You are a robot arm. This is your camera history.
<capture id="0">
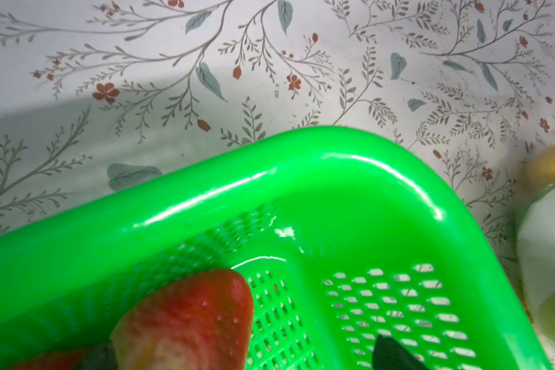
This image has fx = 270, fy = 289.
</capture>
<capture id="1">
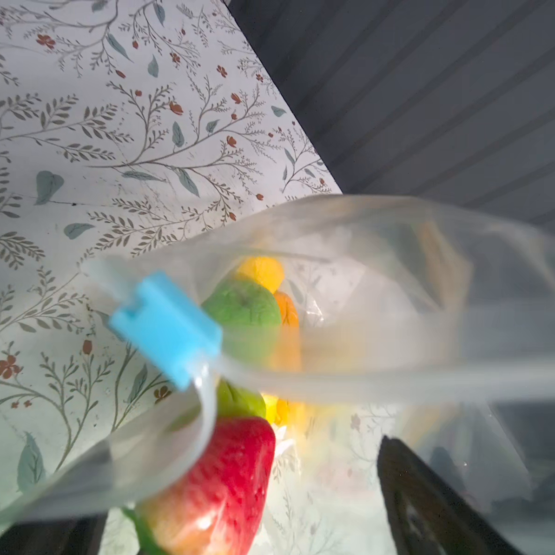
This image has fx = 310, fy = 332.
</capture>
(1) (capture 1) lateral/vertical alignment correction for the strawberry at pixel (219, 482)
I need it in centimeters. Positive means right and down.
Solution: -1.0, 3.6
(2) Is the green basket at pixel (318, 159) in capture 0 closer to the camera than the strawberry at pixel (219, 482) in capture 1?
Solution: Yes.
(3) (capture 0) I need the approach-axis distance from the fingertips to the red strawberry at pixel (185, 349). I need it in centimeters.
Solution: 0.9
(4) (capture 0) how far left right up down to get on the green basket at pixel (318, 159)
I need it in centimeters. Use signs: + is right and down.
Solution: 2.6, -5.9
